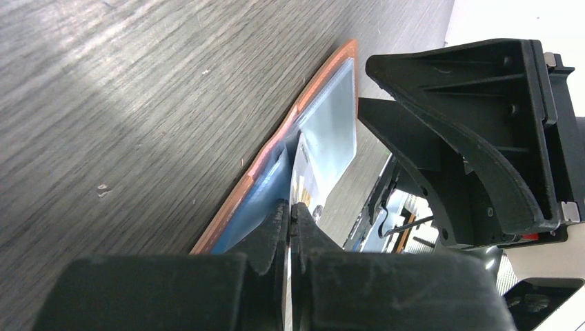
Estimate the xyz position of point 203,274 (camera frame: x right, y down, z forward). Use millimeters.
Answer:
(-10, 12, 32)

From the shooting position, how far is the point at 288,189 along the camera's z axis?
156 millimetres

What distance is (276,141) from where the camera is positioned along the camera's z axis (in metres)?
0.14

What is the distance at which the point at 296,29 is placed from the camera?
0.13 m

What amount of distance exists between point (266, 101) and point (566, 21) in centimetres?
60.5

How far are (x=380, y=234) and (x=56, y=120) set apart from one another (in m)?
0.54

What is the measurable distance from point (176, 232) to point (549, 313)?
160mm

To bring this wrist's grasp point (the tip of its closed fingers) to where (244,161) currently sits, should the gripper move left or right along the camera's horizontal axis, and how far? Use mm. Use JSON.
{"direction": "left", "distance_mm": 18}

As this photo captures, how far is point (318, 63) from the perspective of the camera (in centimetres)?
15.5

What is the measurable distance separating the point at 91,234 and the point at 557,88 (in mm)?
211

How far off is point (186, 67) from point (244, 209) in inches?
2.60

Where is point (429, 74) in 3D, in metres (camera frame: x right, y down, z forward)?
(0.077, -0.052, 0.167)

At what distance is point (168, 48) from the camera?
0.259 feet

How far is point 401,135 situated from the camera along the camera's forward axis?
209mm

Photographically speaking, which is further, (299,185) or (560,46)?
(560,46)

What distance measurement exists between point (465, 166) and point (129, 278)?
0.21 metres

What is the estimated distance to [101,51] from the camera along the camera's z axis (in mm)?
65

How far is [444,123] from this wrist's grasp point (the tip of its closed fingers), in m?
0.09

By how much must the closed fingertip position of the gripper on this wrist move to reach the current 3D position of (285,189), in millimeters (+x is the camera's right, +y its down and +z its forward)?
(-1, -6, 4)

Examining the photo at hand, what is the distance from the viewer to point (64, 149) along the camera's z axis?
65 millimetres

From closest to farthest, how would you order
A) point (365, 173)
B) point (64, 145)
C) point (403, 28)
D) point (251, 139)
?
point (64, 145) → point (251, 139) → point (403, 28) → point (365, 173)

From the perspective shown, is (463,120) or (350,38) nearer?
(463,120)

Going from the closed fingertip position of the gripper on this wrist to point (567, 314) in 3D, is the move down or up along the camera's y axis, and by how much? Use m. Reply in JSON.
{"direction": "down", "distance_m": 0.045}

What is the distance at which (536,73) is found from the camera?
14.8 cm

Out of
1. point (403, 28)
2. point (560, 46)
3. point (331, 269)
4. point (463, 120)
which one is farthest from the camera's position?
point (560, 46)

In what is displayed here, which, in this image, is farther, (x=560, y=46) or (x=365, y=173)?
(x=560, y=46)

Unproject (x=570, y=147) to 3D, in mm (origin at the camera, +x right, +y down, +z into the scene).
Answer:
(132, -9, 140)
